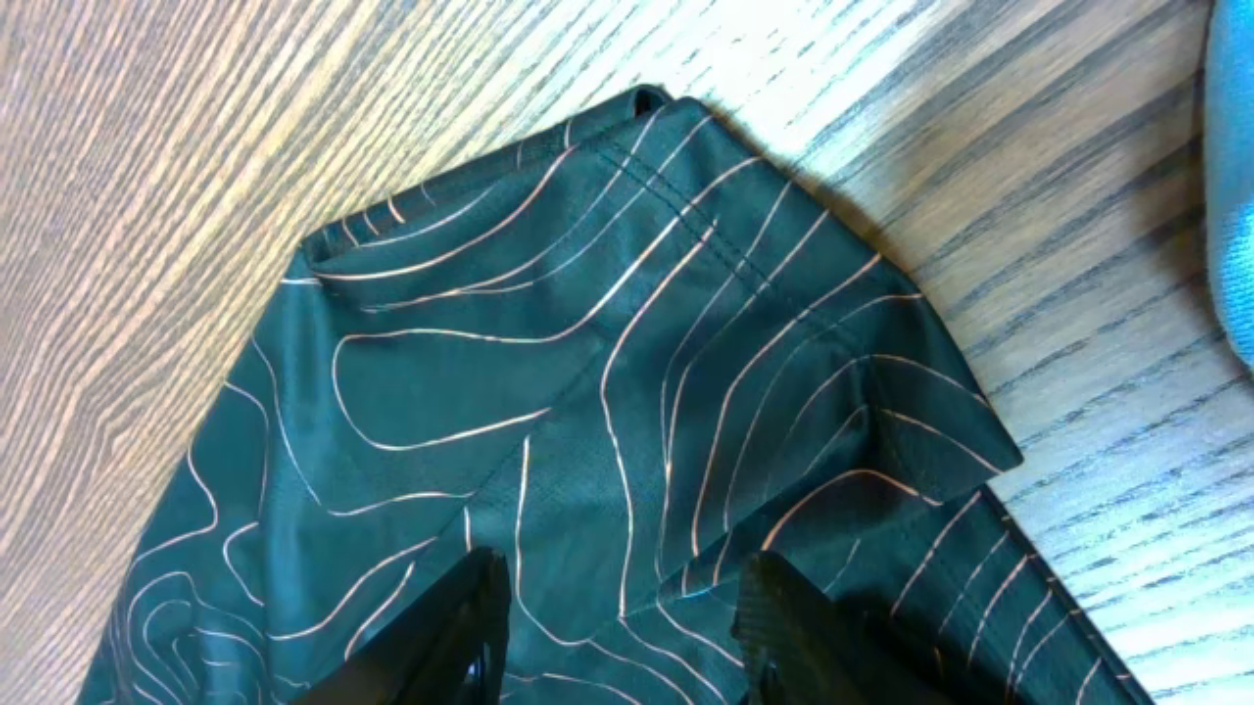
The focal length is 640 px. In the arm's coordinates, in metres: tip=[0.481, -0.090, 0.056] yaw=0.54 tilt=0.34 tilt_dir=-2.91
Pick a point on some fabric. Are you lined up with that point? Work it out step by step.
Fabric: at (594, 369)
Where the gripper would land: (698, 429)
Gap right in the picture ≈ -0.026 m
Gap up in the picture ≈ 0.012 m
Picture right, in the arm's axes = (cos(yaw), sin(yaw)) = (cos(0.54), sin(0.54)) = (0.858, 0.514)
Picture up, in the arm's axes = (-sin(yaw), cos(yaw)) = (-0.514, 0.858)
Move = gap right × picture right + gap up × picture up = -0.026 × (0.858, 0.514) + 0.012 × (-0.514, 0.858) = (-0.028, -0.003) m
Goal = tip + move = (0.481, -0.090) + (-0.028, -0.003) = (0.453, -0.093) m
Length of the move = √((-0.028)² + (-0.003)²) = 0.028 m
Lined up (within 0.02 m)? 0.028 ≥ 0.02, so no
